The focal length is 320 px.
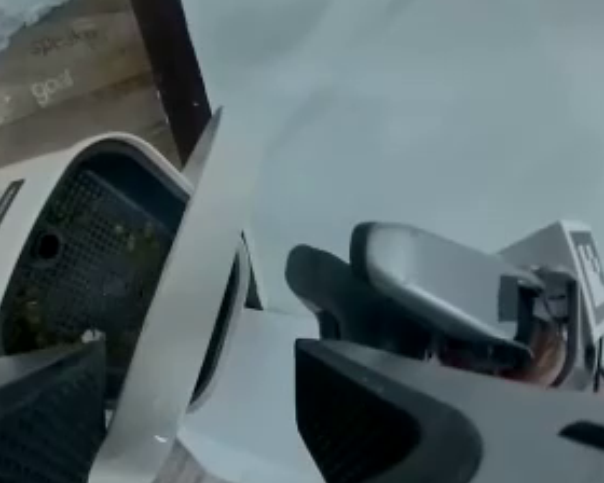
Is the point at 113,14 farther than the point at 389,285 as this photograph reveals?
Yes

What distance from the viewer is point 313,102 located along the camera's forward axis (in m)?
0.402

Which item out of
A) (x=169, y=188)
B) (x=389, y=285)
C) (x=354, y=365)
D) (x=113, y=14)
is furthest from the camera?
(x=113, y=14)

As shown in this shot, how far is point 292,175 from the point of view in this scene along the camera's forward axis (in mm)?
471

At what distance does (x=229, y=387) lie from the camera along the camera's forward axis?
56.9 cm

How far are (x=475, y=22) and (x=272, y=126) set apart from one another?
27.8 centimetres

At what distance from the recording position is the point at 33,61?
227 millimetres

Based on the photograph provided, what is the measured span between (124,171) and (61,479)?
20.7cm

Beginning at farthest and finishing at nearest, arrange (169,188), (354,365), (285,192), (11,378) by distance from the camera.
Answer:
1. (285,192)
2. (169,188)
3. (354,365)
4. (11,378)

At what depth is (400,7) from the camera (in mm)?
320

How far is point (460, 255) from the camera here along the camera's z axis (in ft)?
0.464

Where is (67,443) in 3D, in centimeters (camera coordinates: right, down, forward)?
(-5.3, 5.3, 6.1)

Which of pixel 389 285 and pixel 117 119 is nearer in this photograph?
pixel 389 285

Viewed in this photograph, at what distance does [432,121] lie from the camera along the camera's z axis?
392mm

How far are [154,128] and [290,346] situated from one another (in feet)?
1.512

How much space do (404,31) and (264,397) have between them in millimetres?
582

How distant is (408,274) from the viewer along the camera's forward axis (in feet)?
0.433

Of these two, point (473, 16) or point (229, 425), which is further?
point (229, 425)

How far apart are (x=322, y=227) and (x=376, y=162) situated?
13.1cm

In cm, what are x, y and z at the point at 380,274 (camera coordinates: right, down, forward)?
(3.0, 1.3, 12.9)

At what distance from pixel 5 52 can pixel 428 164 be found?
50.8 centimetres

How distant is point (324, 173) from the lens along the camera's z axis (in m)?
0.460

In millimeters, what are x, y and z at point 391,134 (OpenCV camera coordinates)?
(117, -131, 410)
